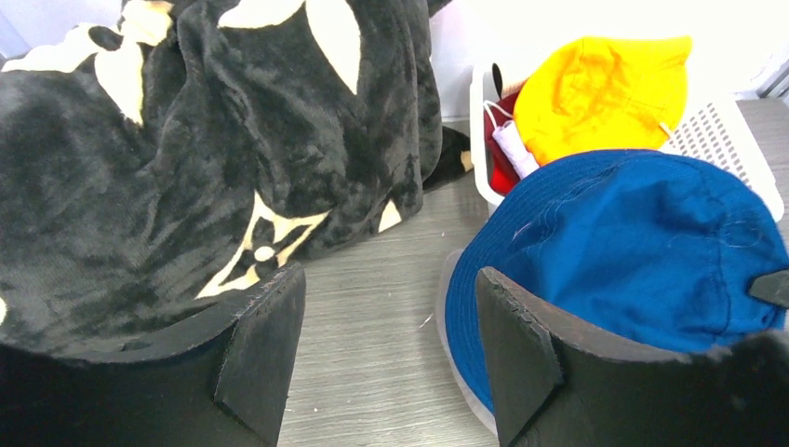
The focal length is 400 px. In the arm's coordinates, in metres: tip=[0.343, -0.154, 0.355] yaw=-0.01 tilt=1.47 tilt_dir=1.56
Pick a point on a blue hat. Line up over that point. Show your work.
Blue hat: pixel (633, 242)
Going straight down, the gripper lands at: (386, 421)
Gap right in the picture ≈ 0.140 m
Gap up in the picture ≈ 0.052 m
Picture right, in the arm's axes = (cos(yaw), sin(yaw)) = (cos(-0.01), sin(-0.01)) = (1.000, -0.010)
Picture up, in the arm's axes = (-sin(yaw), cos(yaw)) = (0.010, 1.000)
Move = gap right · picture right + gap up · picture up = 0.140 · (1.000, -0.010) + 0.052 · (0.010, 1.000) = (0.141, 0.051) m
Target = tip + move = (0.343, -0.154) + (0.141, 0.051) = (0.484, -0.103) m
Distance to move = √(0.141² + 0.051²) = 0.150 m
Lined up already (within 0.02 m)? 0.150 ≥ 0.02, so no
